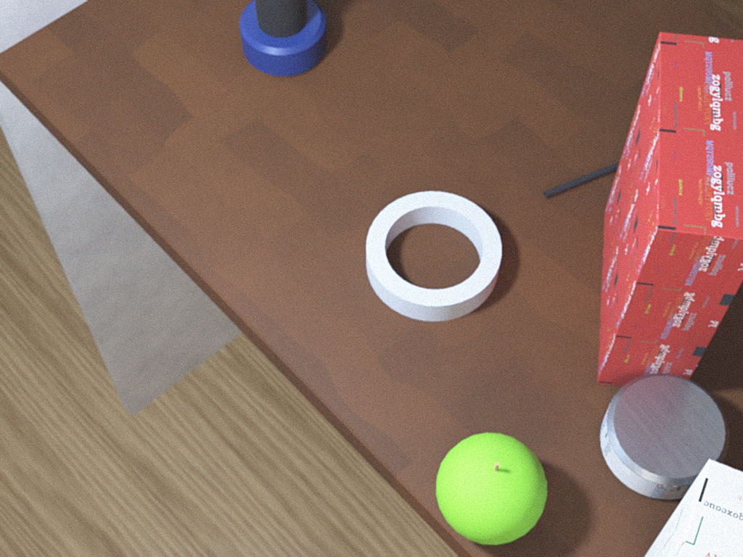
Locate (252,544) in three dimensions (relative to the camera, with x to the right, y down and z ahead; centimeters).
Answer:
(-16.1, 35.9, 157.9)

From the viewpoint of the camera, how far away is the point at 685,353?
2.657 ft

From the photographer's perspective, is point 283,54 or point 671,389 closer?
point 671,389

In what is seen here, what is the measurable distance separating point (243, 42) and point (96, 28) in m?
0.142

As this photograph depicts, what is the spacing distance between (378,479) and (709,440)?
2.838 feet

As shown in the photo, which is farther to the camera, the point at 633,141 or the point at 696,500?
the point at 633,141

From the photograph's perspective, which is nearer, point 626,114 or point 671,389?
point 671,389

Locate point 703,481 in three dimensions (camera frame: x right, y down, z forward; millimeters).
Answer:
(180, 110, 635)

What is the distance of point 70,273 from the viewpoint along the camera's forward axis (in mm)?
1331

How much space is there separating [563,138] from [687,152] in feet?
0.897

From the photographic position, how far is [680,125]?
725 mm

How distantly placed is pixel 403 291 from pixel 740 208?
27.4 centimetres

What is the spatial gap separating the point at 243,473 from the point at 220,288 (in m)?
0.771

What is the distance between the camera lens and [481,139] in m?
0.983

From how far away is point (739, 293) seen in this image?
0.907 m

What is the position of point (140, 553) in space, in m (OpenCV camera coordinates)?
(-0.310, 0.370, 1.572)

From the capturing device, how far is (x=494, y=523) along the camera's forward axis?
75.7 cm

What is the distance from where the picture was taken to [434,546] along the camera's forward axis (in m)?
1.577

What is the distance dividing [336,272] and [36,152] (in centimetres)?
40.1

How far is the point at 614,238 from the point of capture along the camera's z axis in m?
0.869

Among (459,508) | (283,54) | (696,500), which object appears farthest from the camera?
(283,54)

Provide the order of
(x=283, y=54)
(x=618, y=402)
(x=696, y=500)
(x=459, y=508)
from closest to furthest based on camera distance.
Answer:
(x=696, y=500) → (x=459, y=508) → (x=618, y=402) → (x=283, y=54)

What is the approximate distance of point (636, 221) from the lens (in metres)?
0.769
